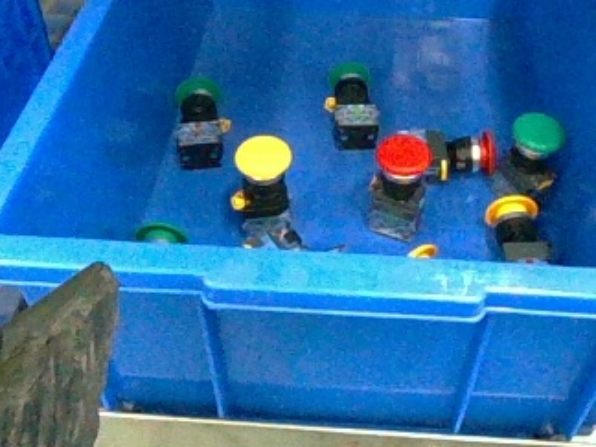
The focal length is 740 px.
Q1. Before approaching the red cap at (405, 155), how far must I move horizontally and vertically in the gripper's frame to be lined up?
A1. Go 3.2 centimetres right and 20.2 centimetres down.

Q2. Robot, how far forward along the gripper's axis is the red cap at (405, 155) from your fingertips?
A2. Something like 36.7 centimetres.

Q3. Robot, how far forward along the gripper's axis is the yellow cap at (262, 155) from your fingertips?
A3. Something like 36.9 centimetres.

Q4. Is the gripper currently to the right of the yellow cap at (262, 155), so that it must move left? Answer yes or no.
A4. yes

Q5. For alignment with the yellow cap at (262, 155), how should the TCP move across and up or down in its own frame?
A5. Shift 7.0 centimetres left and 20.3 centimetres down.

